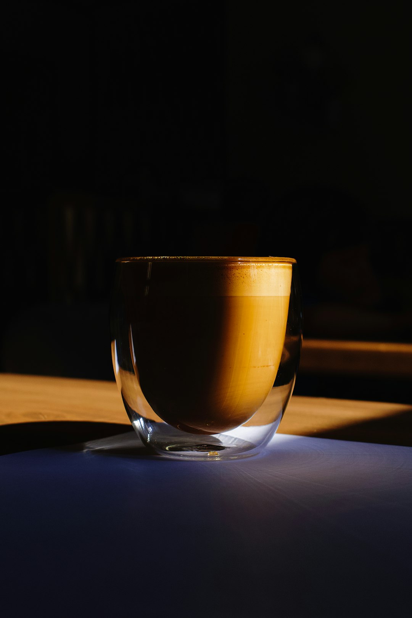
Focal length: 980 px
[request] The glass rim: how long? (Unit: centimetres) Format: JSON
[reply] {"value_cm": 7.8}
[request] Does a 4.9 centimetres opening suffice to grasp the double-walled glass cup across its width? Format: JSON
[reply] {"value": false}
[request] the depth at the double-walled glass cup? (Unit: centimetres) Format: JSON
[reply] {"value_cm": 43.7}
